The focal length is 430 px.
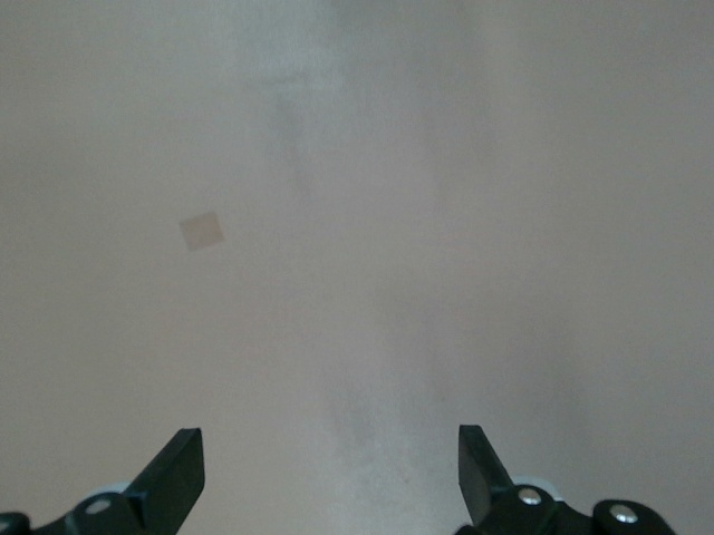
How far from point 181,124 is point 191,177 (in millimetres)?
39

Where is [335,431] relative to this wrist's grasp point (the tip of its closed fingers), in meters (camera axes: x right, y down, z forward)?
(-0.009, 0.063, 0.174)

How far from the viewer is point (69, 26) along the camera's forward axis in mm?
311

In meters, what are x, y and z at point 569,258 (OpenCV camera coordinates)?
(0.153, -0.010, 0.314)

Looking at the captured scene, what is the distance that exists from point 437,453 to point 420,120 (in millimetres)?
251

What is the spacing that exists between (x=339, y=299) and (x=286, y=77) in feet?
0.542

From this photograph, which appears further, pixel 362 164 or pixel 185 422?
pixel 185 422

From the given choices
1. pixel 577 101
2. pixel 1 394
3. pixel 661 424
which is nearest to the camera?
pixel 577 101

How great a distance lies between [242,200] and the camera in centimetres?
32.0

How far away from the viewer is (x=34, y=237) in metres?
0.331

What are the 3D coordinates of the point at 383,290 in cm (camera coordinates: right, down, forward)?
(1.7, 1.3, 32.3)

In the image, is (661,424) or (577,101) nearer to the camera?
(577,101)

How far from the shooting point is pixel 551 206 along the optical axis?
31.1 cm

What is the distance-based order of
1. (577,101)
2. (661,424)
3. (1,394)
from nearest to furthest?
(577,101), (661,424), (1,394)

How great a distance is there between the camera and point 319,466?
0.342 meters

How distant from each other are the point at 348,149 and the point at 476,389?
20.3 cm

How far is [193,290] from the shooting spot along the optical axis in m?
0.330

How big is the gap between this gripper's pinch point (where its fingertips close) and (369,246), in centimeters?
17.6

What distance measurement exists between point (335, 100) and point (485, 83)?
107 mm

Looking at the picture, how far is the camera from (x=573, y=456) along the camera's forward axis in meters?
0.331

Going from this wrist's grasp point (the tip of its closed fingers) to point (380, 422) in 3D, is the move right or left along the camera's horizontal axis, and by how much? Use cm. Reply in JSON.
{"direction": "right", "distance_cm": 2.6}

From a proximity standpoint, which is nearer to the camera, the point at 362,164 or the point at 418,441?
the point at 362,164

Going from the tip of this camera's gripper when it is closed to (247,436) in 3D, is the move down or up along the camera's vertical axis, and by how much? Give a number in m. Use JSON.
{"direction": "down", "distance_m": 0.068}

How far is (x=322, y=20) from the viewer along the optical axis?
30.2 centimetres

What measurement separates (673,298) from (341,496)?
294 millimetres

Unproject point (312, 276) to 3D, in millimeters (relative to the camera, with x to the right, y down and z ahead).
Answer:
(-36, 3, 324)

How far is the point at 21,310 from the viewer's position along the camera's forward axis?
33.9cm
